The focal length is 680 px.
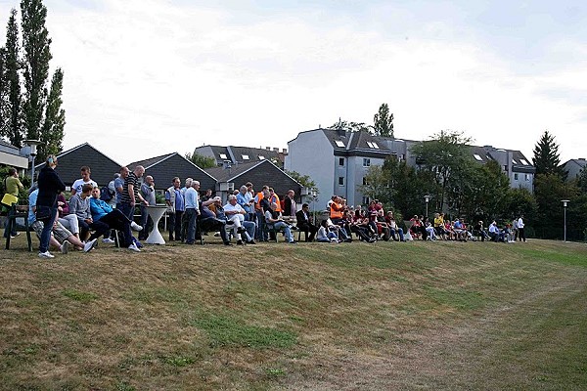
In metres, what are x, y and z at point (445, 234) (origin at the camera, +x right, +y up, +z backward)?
(8.81, -2.24, -39.16)

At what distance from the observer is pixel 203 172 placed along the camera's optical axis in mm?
64250

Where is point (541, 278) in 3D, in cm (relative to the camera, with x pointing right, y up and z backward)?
(1171, -390, -3191)

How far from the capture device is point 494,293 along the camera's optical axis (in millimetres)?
24172

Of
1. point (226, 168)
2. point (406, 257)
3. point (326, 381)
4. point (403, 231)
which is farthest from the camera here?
point (226, 168)

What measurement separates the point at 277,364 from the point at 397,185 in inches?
2580

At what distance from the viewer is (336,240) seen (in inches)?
987

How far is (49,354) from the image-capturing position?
352 inches

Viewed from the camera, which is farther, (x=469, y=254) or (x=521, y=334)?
(x=469, y=254)

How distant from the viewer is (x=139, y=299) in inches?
466

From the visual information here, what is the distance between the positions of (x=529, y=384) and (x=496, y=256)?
26.6 meters

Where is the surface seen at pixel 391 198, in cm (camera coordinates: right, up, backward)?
(1083, -38, -7444)

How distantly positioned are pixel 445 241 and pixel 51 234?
1021 inches

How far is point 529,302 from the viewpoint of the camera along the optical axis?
22703 millimetres

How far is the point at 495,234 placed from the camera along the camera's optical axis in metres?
45.4

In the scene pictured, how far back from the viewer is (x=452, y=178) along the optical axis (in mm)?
79562

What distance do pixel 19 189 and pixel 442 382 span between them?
520 inches

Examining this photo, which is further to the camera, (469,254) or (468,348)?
(469,254)

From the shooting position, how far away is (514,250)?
136 ft

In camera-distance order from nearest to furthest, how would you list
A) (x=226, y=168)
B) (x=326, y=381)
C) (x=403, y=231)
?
(x=326, y=381) → (x=403, y=231) → (x=226, y=168)

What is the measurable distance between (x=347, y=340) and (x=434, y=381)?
3112 mm

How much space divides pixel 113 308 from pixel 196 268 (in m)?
3.95

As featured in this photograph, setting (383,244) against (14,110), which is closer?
(383,244)
